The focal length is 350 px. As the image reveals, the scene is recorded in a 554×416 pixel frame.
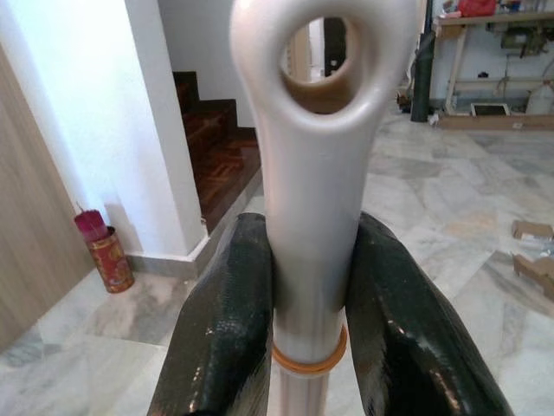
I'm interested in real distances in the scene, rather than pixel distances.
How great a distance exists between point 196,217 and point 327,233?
119.7 cm

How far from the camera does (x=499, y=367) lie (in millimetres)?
882

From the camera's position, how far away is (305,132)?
5.9cm

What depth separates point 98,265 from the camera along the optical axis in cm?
114.0

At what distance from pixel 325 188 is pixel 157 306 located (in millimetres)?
1186

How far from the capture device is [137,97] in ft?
3.07

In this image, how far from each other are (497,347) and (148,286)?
42.36 inches

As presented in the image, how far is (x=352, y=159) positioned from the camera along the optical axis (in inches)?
2.45

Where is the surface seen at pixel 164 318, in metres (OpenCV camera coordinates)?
(-0.357, 0.345, 1.080)

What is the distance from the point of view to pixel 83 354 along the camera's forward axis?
3.226ft

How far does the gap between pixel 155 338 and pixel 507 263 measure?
116.5 centimetres

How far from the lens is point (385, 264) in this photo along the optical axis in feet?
0.23

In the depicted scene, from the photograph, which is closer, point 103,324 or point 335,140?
point 335,140

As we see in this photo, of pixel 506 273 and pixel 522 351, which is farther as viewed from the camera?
pixel 506 273

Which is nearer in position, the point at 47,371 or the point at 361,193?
the point at 361,193

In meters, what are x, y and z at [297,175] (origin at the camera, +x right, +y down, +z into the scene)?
(0.003, -0.006, 0.063)

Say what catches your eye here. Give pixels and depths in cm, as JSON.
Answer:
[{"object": "broom handle", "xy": [313, 225], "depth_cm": 6.9}]

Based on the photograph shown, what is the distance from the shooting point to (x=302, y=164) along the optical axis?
6.2cm
